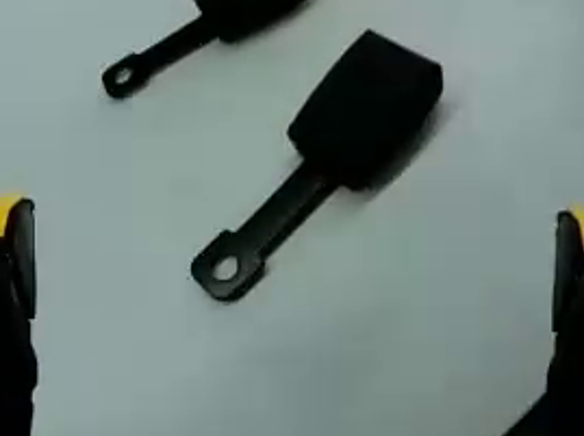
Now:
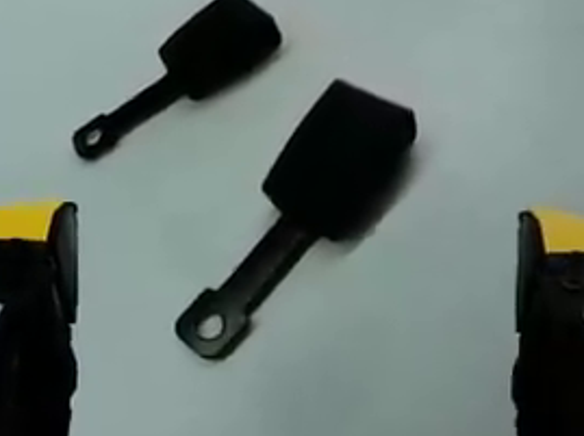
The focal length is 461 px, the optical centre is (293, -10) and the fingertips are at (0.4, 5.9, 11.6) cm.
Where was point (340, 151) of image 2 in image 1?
[366, 102]
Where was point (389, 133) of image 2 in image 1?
[416, 87]
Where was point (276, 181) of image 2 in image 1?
[301, 127]
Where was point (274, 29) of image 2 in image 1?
out of view
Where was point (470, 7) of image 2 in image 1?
out of view
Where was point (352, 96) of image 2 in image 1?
[382, 48]
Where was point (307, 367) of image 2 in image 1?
[315, 313]
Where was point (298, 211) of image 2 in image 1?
[320, 159]
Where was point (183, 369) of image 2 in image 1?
[195, 309]
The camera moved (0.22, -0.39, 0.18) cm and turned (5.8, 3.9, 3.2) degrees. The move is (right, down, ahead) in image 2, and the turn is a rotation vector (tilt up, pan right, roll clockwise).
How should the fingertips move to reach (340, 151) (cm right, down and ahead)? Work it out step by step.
Match in image 1: (366, 102)
Lens distortion: small
With the camera's turn undone = (366, 102) rotated by (-5.8, -3.9, -3.2) degrees = (343, 148)
Shift in x = 343 − 340 = 3 px, too small to triangulate
Depth ≈ 20.2 cm
Right of the camera ≈ 2.2 cm
Down from the camera ≈ 7.4 cm
Offset = (right, down, depth) − fingertips = (2.2, 7.4, 20.2) − (0.4, 5.9, 11.6) = (1.8, 1.5, 8.6) cm
Would the fingertips close on that exact spot? no
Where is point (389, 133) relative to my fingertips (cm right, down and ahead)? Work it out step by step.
Match in image 1: (416, 87)
Lens distortion: small
With the camera's turn undone = (416, 87) rotated by (-5.8, -3.9, -3.2) degrees = (392, 129)
Shift in y = 129 − 133 = -4 px, too small to triangulate
Depth ≈ 20.2 cm
Right of the camera ≈ 4.4 cm
Down from the camera ≈ 6.6 cm
Offset = (right, down, depth) − fingertips = (4.4, 6.6, 20.2) − (0.4, 5.9, 11.6) = (4.0, 0.7, 8.6) cm
Would the fingertips close on that exact spot? no
